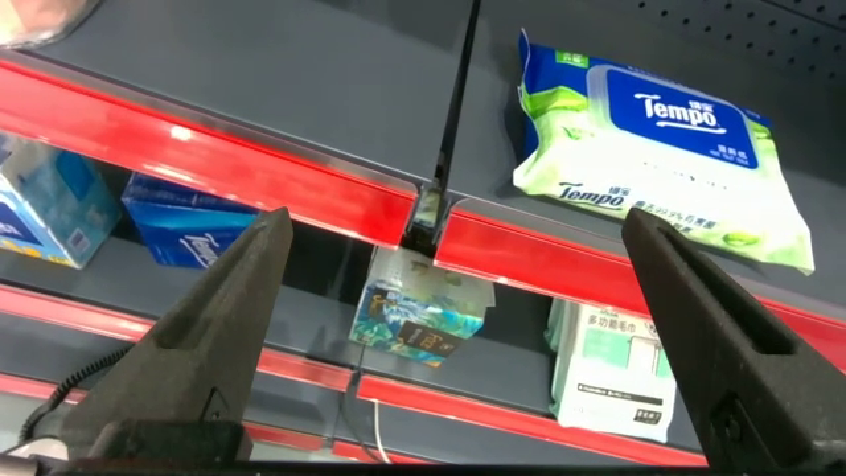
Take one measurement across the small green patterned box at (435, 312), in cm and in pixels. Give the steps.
True size ≈ 13.8 cm
Edges: (364, 290), (480, 326)
Size in the image = √((480 − 364)² + (326 − 290)²) = 121 px
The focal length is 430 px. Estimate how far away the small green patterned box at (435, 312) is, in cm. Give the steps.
Distance from the camera = focal length × true size / size in the image = 430 × 13.8 / 121 = 49.0 cm
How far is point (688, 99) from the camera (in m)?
0.29
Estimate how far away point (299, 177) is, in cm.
25.1
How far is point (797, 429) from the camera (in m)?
0.06
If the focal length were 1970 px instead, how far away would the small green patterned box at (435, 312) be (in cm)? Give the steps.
Distance from the camera = focal length × true size / size in the image = 1970 × 13.8 / 121 = 224.7 cm
